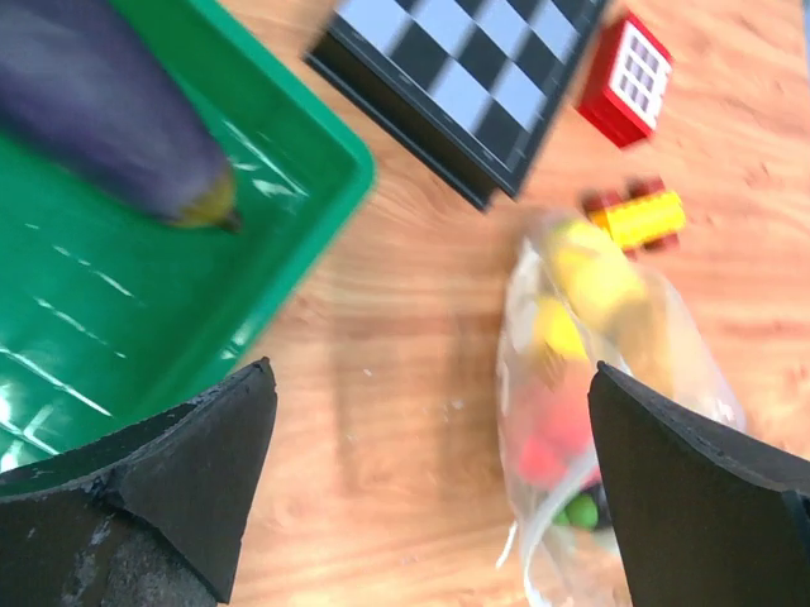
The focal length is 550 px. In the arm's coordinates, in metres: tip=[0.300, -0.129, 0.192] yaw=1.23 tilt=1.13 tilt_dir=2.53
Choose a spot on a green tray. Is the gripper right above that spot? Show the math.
Green tray: pixel (79, 312)
Where the gripper would land: (266, 384)
Error right in the picture ~ -0.092 m
Error up in the picture ~ 0.031 m
Picture right, in the arm's axes = (cos(yaw), sin(yaw)) = (cos(1.23), sin(1.23)) = (0.334, 0.942)
Picture up, in the arm's axes = (-sin(yaw), cos(yaw)) = (-0.942, 0.334)
Move = error right * picture right + error up * picture up = -0.092 * (0.334, 0.942) + 0.031 * (-0.942, 0.334) = (-0.060, -0.076) m
Target = tip + move = (0.300, -0.129) + (-0.060, -0.076) = (0.240, -0.205) m
Distance to move = sqrt((-0.060)**2 + (-0.076)**2) = 0.097 m
Lined up (within 0.02 m)? 0.097 >= 0.02, so no
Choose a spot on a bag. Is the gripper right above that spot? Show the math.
Bag: pixel (596, 310)
Where the gripper would land: (266, 384)
Error right in the picture ~ 0.197 m
Error up in the picture ~ 0.053 m
Picture right, in the arm's axes = (cos(yaw), sin(yaw)) = (cos(1.23), sin(1.23)) = (0.334, 0.942)
Picture up, in the arm's axes = (-sin(yaw), cos(yaw)) = (-0.942, 0.334)
Move = error right * picture right + error up * picture up = 0.197 * (0.334, 0.942) + 0.053 * (-0.942, 0.334) = (0.016, 0.203) m
Target = tip + move = (0.300, -0.129) + (0.016, 0.203) = (0.316, 0.074) m
Distance to move = sqrt(0.016**2 + 0.203**2) = 0.204 m
Lined up (within 0.02 m)? 0.204 >= 0.02, so no
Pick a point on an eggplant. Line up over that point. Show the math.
Eggplant: pixel (46, 63)
Where the gripper would land: (266, 384)
Error right in the picture ~ -0.108 m
Error up in the picture ~ 0.114 m
Picture right, in the arm's axes = (cos(yaw), sin(yaw)) = (cos(1.23), sin(1.23)) = (0.334, 0.942)
Picture up, in the arm's axes = (-sin(yaw), cos(yaw)) = (-0.942, 0.334)
Move = error right * picture right + error up * picture up = -0.108 * (0.334, 0.942) + 0.114 * (-0.942, 0.334) = (-0.143, -0.064) m
Target = tip + move = (0.300, -0.129) + (-0.143, -0.064) = (0.157, -0.193) m
Distance to move = sqrt((-0.143)**2 + (-0.064)**2) = 0.157 m
Lined up already (within 0.02 m)? 0.157 >= 0.02, so no
